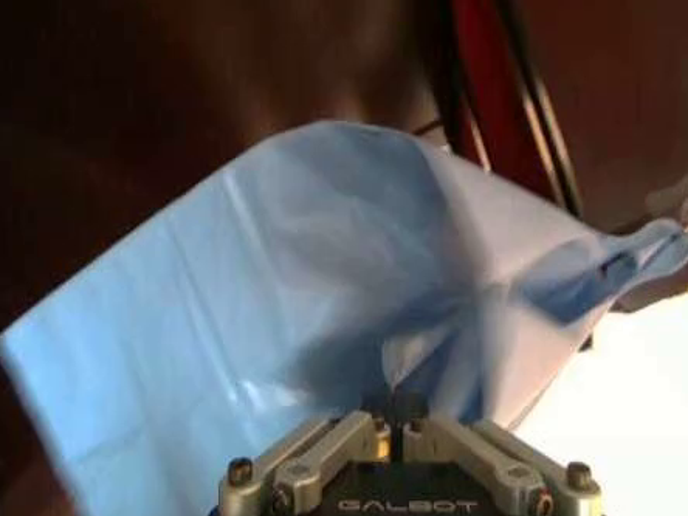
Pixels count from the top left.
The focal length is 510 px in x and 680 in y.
Prompt: How far back from the lens is the point at column 536, row 89?
Response: around 36.8 cm

Prompt: What depth would a depth sensor at the camera report for the point at column 614, row 129?
Response: around 34.8 cm

Prompt: Depth reading at the point at column 632, row 62?
Response: around 34.6 cm

Prompt: For this image, determine the depth of the point at column 642, row 42.
Response: around 34.5 cm

Prompt: So how far away from us is the point at column 555, row 87 in this picture?
Response: around 36.2 cm

Prompt: How far is the point at column 642, row 42 located from the point at column 600, row 203?
Response: around 9.1 cm

